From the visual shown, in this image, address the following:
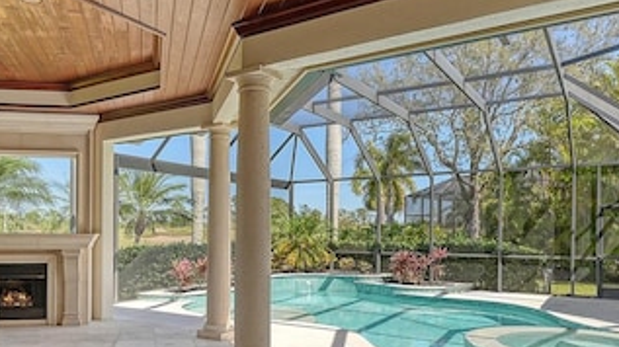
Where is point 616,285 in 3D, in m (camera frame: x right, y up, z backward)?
(5.53, -2.16, -10.05)

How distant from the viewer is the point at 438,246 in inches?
463

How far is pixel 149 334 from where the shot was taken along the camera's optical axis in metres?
5.81

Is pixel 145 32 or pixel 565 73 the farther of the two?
pixel 565 73

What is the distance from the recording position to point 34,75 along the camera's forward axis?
19.3 feet

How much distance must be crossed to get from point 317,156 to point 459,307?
5658 millimetres

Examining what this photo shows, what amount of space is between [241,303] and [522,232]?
858cm

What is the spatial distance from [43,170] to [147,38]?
322 cm

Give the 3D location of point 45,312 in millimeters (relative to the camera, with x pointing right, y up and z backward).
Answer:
(-3669, -1924, -6234)

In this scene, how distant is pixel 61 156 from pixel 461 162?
329 inches

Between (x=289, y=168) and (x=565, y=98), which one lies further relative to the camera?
(x=289, y=168)

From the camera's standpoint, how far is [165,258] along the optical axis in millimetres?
10335

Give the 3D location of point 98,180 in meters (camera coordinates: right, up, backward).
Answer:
(-3.05, -0.09, -6.79)

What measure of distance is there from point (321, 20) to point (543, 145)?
8.40 metres

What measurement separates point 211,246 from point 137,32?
269cm

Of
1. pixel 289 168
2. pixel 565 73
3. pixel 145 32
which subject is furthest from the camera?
pixel 289 168

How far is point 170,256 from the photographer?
34.3ft

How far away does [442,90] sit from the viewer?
35.7 ft

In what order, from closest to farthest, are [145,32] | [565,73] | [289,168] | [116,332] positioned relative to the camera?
1. [145,32]
2. [116,332]
3. [565,73]
4. [289,168]

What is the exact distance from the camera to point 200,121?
6116 mm

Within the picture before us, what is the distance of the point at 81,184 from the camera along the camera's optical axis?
6736 millimetres

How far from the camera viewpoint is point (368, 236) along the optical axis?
12676mm

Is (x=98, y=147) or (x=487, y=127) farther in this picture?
(x=487, y=127)
